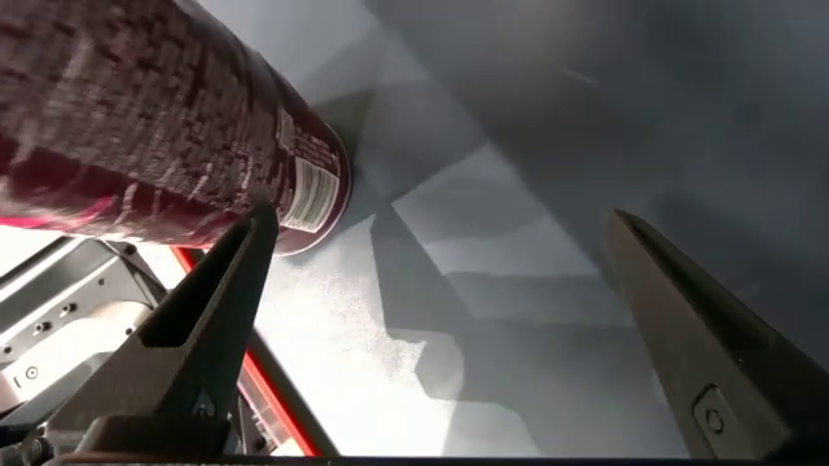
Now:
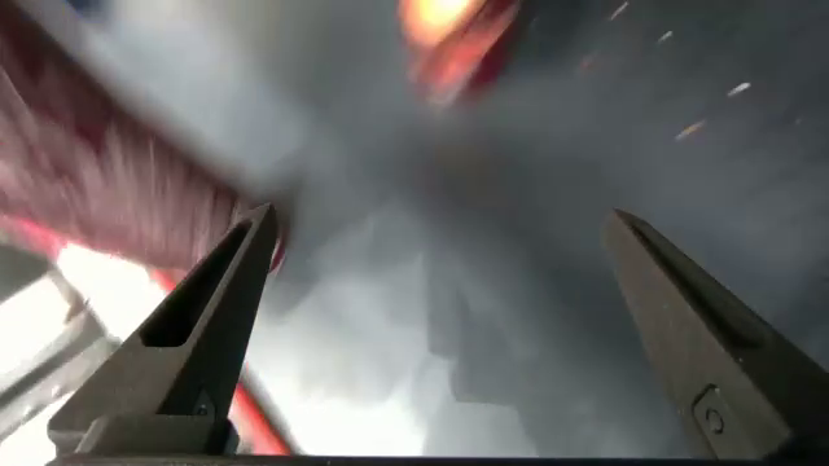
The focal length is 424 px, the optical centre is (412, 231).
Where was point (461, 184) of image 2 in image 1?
[585, 82]
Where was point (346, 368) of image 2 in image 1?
[406, 327]
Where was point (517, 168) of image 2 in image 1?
[674, 63]
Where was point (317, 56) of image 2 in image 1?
out of view
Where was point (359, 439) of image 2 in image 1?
[420, 419]
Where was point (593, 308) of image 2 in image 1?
[767, 280]
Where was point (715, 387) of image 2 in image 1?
on the gripper
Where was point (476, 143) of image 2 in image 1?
[612, 19]
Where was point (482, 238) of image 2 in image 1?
[610, 165]
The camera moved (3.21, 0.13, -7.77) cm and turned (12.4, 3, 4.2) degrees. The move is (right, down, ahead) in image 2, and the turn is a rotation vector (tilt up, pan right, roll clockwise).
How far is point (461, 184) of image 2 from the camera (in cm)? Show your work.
In image 1: (585, 82)
Lens distortion: small
Without the rotation = (585, 82) rotated by (-12.4, -3, -4.2) degrees = (544, 171)
Shift in x = 544 - 461 = 83 px
Pixels from centre = 544 - 412 = 132 px
Depth = (focal length * move right - pixels from centre * move ahead) / shift = (424 * 3.21 - 132 * (-7.77)) / 83 = (1361.04 - (-1025.64)) / 83 = 2386.68 / 83 = 28.8 cm
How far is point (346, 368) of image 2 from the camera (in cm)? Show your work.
In image 1: (406, 327)
Lens distortion: small
Without the rotation = (406, 327) rotated by (-12.4, -3, -4.2) degrees = (394, 431)
Shift in y = 431 - 368 = 63 px
Pixels from centre = 431 - 231 = 200 px
Depth = (focal length * move down - pixels from centre * move ahead) / shift = (424 * 0.13 - 200 * (-7.77)) / 63 = (55.12 - (-1554)) / 63 = 1609.12 / 63 = 25.5 cm
